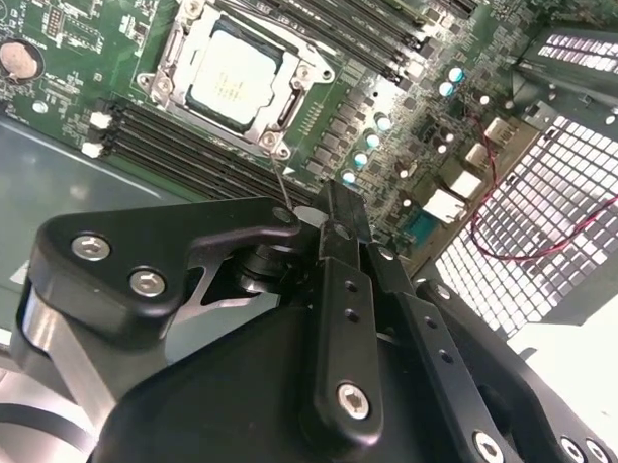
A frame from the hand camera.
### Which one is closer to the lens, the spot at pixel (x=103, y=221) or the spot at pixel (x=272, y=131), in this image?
spot at pixel (x=103, y=221)

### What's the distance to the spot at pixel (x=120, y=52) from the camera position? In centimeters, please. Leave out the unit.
23.4

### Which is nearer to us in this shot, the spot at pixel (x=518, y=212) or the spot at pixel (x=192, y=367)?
spot at pixel (x=192, y=367)

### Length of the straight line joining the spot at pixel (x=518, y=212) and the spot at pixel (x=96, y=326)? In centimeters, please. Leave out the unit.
21.1

